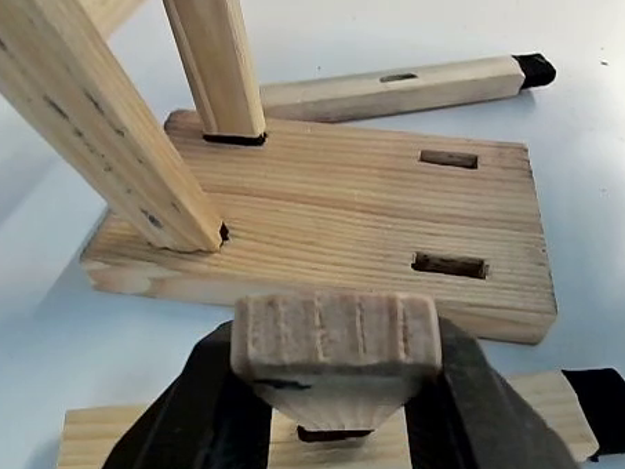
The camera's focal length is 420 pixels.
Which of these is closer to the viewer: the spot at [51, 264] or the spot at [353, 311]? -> the spot at [353, 311]
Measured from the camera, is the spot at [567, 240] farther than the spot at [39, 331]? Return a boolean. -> true
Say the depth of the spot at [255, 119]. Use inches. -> 10.4 inches
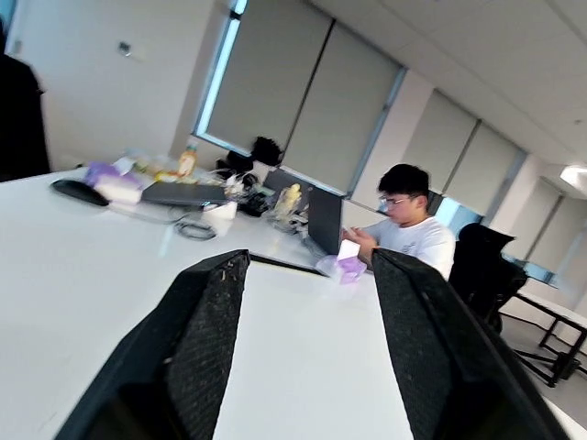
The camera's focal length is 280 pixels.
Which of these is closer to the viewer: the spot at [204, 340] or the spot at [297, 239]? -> the spot at [204, 340]
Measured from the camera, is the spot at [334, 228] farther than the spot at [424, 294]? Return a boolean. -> true
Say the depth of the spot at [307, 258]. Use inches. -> 33.8 inches
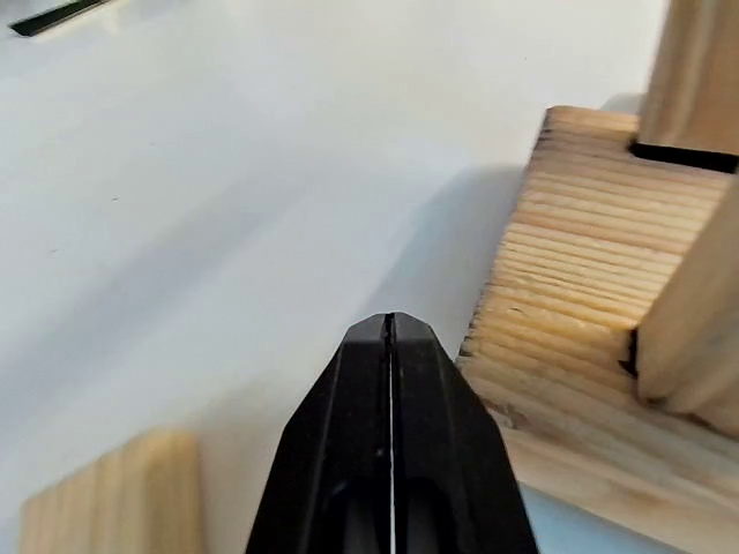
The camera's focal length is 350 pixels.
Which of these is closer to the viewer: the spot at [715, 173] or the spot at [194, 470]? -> the spot at [194, 470]
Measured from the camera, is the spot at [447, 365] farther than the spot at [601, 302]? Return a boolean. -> false
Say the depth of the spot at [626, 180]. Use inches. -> 5.0 inches
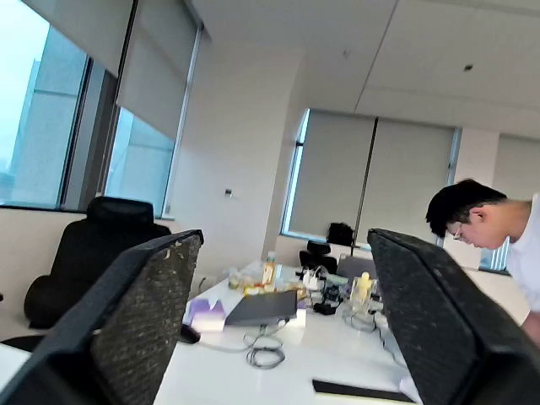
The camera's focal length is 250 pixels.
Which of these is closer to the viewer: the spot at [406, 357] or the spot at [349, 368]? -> the spot at [406, 357]
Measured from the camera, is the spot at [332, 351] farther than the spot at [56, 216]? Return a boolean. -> false
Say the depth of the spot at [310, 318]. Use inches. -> 39.4 inches
